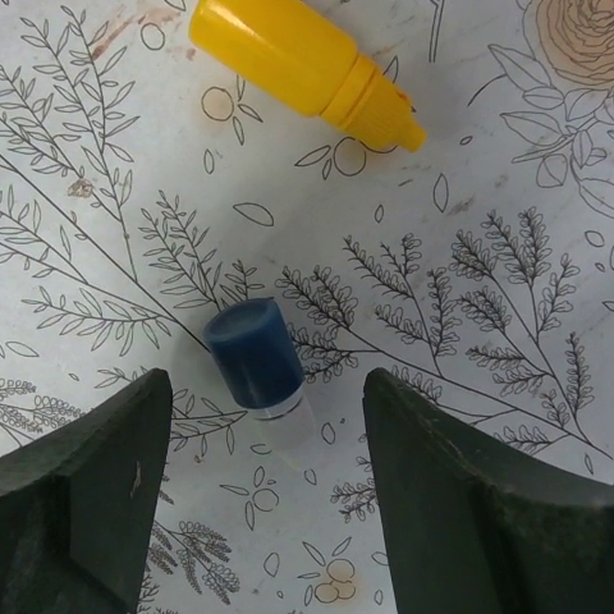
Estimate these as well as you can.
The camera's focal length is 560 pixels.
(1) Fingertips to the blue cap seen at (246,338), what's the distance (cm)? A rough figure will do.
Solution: about 2 cm
